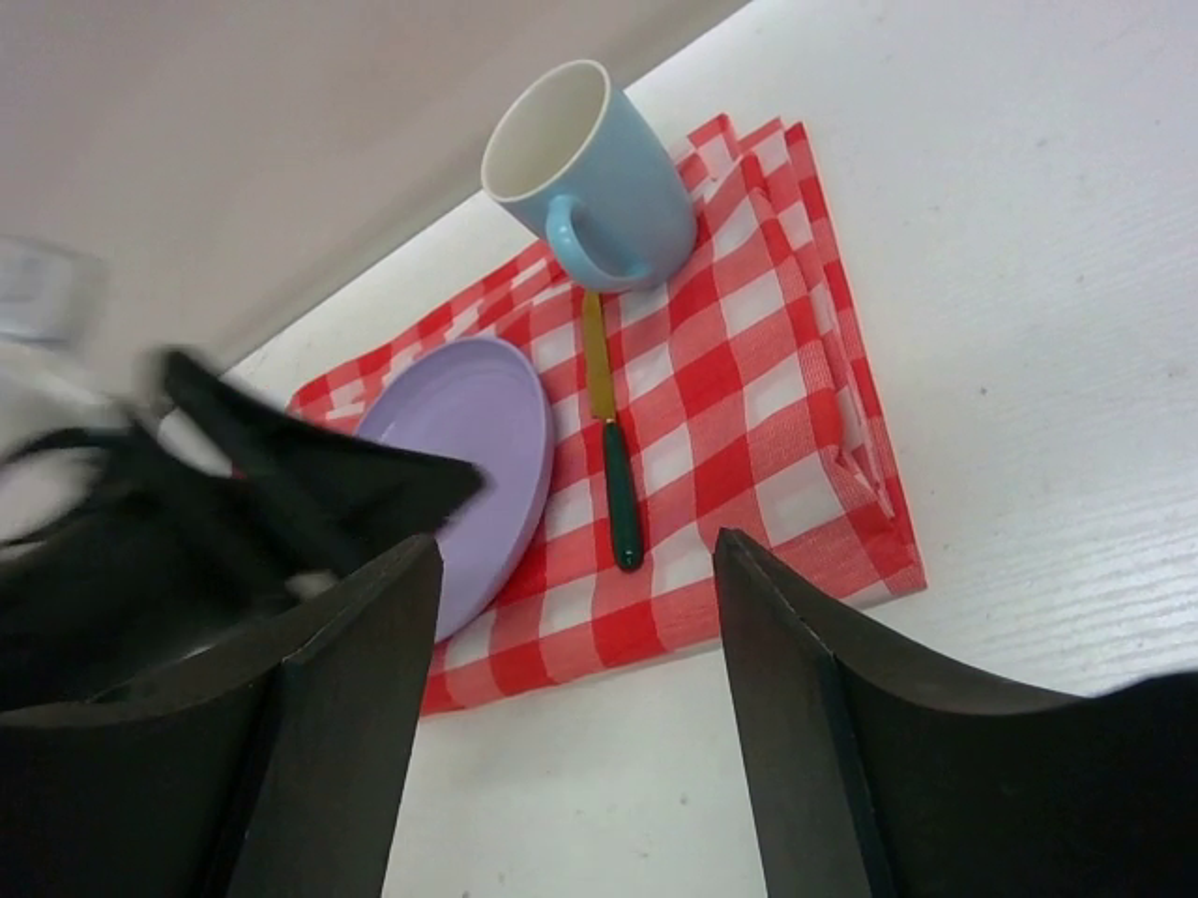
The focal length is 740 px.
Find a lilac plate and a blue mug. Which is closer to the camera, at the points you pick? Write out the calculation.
Lilac plate: at (472, 403), depth ≈ 46.8 cm
Blue mug: at (575, 163), depth ≈ 33.0 cm
Comparison: 33.0 < 46.8
Answer: blue mug
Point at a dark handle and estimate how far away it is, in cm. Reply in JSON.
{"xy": [622, 491], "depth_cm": 35.7}
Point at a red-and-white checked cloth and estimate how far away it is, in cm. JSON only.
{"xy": [751, 410], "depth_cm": 32.5}
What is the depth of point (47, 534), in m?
0.21
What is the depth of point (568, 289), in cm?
46.2
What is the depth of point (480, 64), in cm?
52.6
